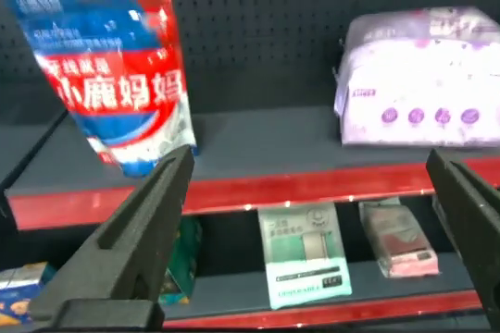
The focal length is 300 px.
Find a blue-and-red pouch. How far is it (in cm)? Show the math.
Location: (114, 88)
Endpoints: (55, 91), (183, 71)
Span in the image = √((183 − 55)² + (91 − 71)²) = 130 px
Real span ≈ 13.2 cm
Depth = focal length × real span ÷ span in the image = 300 × 13.2 ÷ 130 = 30.5 cm
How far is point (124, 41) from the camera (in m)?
0.284
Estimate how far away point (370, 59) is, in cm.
32.7
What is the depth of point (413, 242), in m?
0.680
